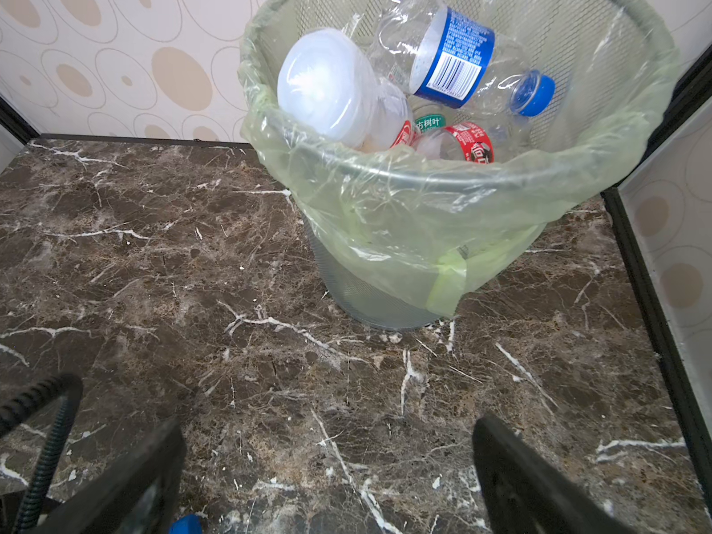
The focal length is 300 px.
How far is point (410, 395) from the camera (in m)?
0.35
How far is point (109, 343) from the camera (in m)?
0.41
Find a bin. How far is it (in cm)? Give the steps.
Location: (416, 227)
Edges: (264, 164), (635, 164)
Apparent size = 635 − 264 = 371 px
True size ≈ 18.6 cm
Distance from the camera = focal length × true size ÷ apparent size = 300 × 18.6 ÷ 371 = 15.0 cm
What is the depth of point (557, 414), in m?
0.33
